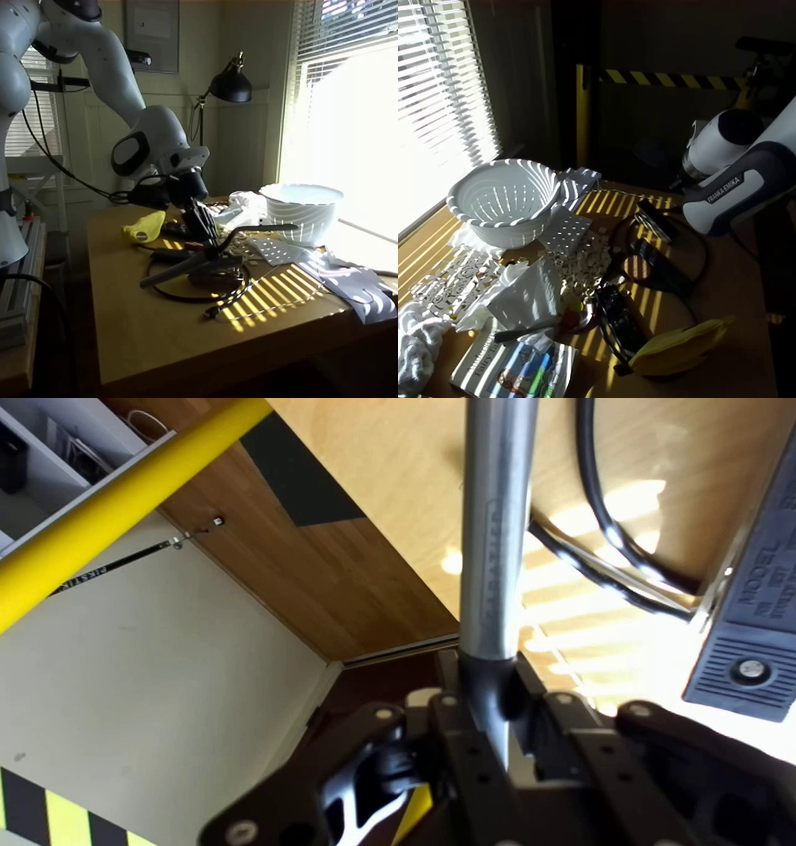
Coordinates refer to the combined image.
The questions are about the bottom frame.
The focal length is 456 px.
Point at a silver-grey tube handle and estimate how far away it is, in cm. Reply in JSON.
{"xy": [497, 541], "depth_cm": 13.3}
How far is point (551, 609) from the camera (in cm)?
29.4
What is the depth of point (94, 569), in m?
1.465
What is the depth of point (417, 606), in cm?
159.4
